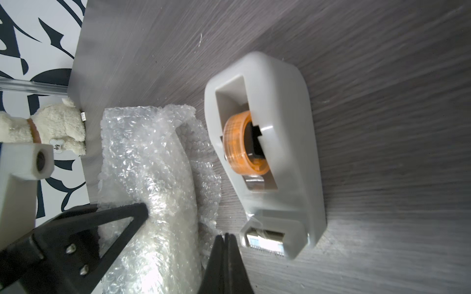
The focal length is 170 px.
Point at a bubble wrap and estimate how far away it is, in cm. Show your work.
Position in the image: (159, 155)
Opposite edges: (97, 200), (220, 198)
Apparent span = √((220 − 97)² + (200 − 198)²) = 123 px
Real span ≈ 12.6 cm
Distance from the camera = focal length × real span ÷ apparent span = 170 × 12.6 ÷ 123 = 17.4 cm
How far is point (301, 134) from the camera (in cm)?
10.0
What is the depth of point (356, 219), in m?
0.105
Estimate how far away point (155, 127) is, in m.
0.159
